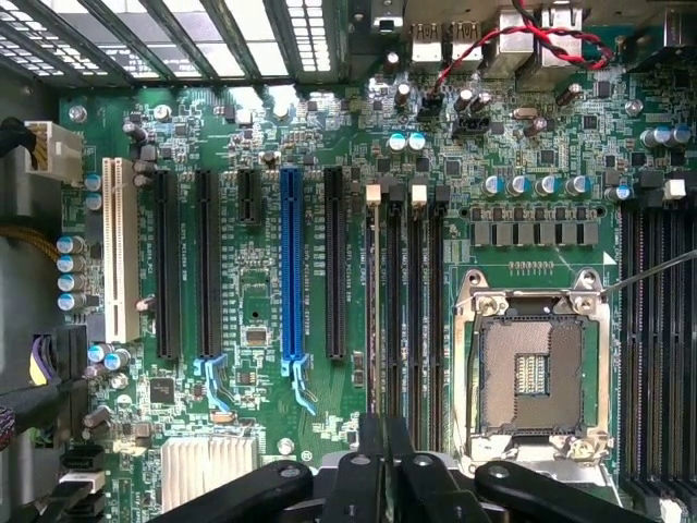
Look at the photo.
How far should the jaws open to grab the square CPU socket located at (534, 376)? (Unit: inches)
~1.9 inches
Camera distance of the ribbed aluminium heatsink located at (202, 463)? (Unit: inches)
~8.1 inches
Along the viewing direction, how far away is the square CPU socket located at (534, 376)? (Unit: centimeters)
~20.9 centimeters
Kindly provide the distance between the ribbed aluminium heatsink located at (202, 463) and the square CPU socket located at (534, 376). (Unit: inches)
~6.6 inches
